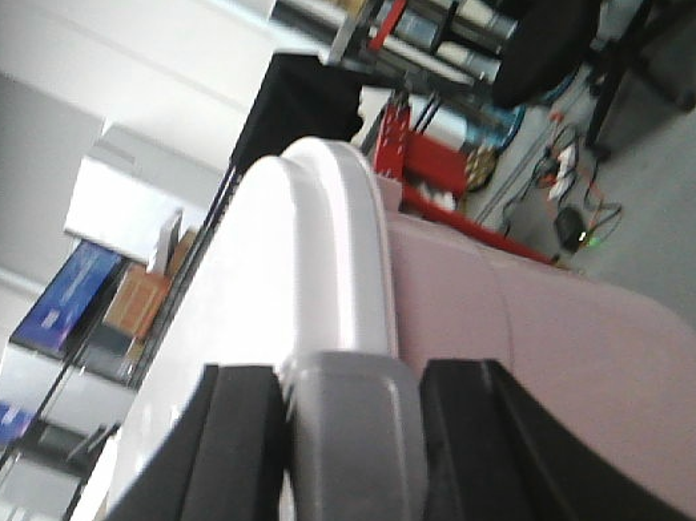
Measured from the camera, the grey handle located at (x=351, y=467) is 10 centimeters away.
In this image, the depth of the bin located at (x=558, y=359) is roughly 25 centimeters.
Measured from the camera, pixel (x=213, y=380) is 11 centimeters away.
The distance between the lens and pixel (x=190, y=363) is 33 centimeters.
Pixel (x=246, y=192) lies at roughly 26 centimeters from the camera.
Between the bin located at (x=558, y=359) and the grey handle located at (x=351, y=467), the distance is 17 centimeters.
